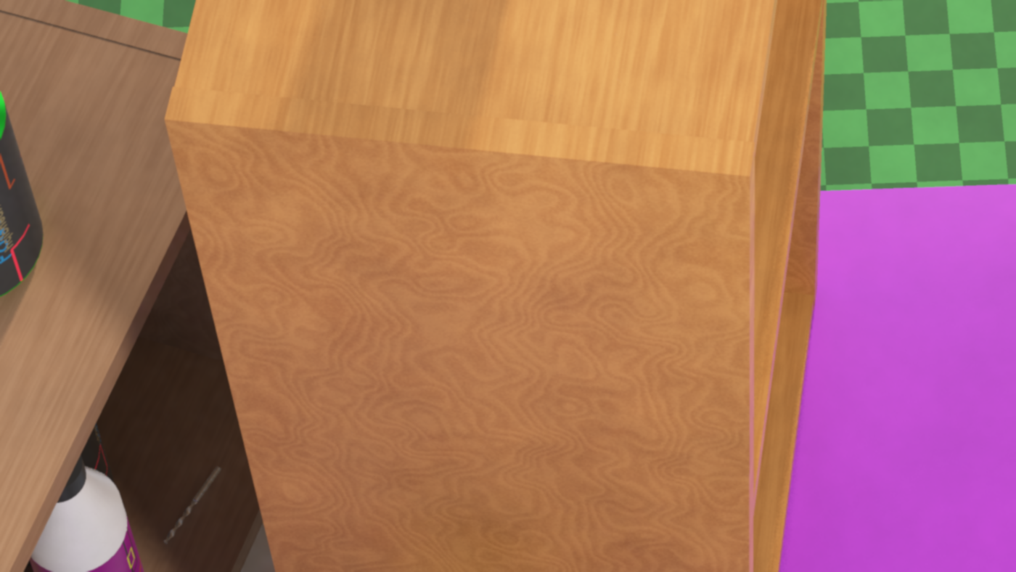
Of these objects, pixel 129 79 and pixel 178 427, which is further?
pixel 178 427

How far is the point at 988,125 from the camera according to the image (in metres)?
3.221

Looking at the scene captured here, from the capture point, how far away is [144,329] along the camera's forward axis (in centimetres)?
201.1

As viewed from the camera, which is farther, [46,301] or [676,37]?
[46,301]

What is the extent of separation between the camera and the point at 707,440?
152.6cm

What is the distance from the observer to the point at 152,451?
1980mm

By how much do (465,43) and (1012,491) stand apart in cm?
67.3

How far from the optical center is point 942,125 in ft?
10.579

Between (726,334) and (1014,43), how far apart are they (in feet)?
6.161

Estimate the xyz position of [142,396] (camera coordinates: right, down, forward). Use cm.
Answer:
(-20.9, 6.3, 200.0)

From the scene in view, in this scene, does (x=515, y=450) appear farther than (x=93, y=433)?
No

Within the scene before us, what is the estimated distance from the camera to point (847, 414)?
1.987m

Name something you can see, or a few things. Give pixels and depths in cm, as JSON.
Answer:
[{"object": "bottle", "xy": [87, 529], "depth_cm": 181.0}]

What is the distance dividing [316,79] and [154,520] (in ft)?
2.047

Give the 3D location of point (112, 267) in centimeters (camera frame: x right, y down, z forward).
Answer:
(-19.1, -0.9, 168.5)

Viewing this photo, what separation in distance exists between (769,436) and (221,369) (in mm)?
317

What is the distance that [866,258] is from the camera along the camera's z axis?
204.2cm

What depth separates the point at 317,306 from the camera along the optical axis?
1.480 meters
